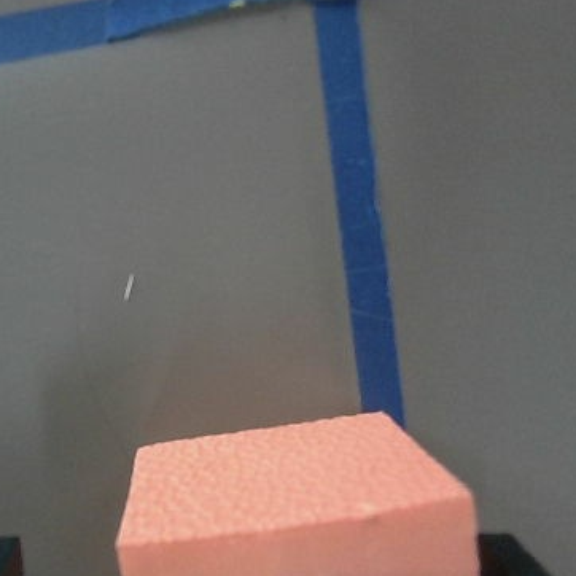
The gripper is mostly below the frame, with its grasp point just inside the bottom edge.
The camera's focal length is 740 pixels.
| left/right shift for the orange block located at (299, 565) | right 7 mm |
